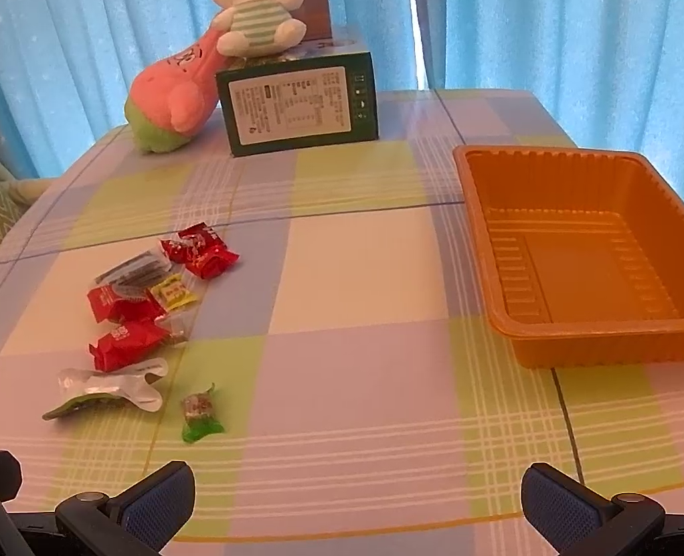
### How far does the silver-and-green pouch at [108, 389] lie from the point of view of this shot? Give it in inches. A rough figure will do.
Maybe 14 inches.

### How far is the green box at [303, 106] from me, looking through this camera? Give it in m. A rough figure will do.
Looks like 0.64 meters.

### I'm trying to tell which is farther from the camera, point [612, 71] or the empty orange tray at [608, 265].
Looks like point [612, 71].

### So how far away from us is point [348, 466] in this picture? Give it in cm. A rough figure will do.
About 30 centimeters from the camera.

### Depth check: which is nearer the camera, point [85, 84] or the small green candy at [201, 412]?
The small green candy at [201, 412], I think.

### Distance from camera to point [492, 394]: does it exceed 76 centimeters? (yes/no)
No

